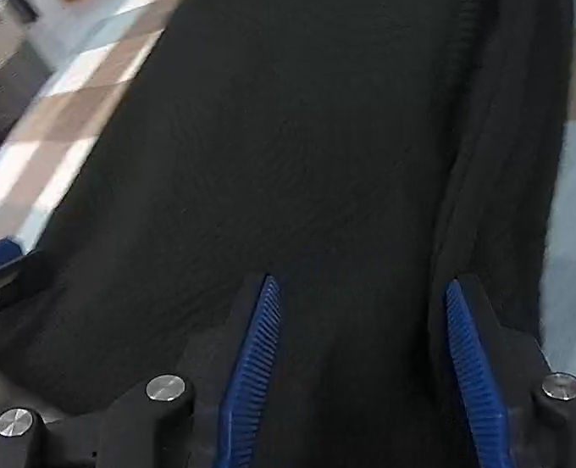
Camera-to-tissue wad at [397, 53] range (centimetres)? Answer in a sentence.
I can't tell, because I don't see any tissue wad.

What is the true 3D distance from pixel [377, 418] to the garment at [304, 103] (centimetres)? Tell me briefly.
Just about 12.8 cm.

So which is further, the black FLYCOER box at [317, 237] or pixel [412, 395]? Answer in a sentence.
This image doesn't seem to have a black FLYCOER box in it.

